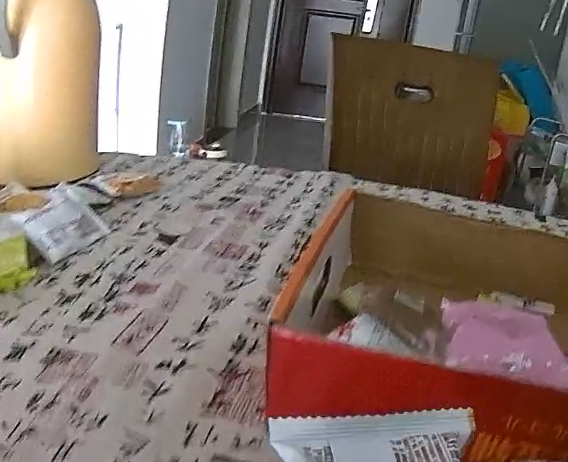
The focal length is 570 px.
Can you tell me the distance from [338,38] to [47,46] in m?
0.722

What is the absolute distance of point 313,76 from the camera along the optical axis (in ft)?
15.380

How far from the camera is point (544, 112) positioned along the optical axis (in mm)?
2455

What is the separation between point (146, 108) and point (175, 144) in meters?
0.262

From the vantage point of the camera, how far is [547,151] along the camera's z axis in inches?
78.02

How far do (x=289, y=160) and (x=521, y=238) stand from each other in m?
3.098

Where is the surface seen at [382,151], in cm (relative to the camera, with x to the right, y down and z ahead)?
(21.0, -17.7, 123.4)

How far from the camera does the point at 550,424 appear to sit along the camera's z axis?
237 mm

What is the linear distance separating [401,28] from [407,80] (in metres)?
3.635

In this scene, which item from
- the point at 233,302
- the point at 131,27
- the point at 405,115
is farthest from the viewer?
the point at 131,27

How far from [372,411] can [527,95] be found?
2.634 m

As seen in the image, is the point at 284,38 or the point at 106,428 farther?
the point at 284,38

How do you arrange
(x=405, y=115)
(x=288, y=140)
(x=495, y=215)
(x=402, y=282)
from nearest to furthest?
1. (x=402, y=282)
2. (x=495, y=215)
3. (x=405, y=115)
4. (x=288, y=140)

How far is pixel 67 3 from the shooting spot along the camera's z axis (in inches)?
23.02

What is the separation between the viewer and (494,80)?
4.006 feet

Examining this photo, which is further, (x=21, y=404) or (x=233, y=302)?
(x=233, y=302)

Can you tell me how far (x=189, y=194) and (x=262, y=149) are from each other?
3093 mm

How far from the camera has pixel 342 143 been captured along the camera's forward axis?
1.216 metres

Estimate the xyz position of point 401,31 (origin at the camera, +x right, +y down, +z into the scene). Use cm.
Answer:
(90.2, -169.4, 451.9)

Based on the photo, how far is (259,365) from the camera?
13.74 inches

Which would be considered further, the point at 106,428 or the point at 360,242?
the point at 360,242

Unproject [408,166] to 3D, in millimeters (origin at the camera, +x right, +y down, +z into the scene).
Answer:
(272, -147, 1250)

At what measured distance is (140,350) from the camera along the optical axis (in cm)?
35.4
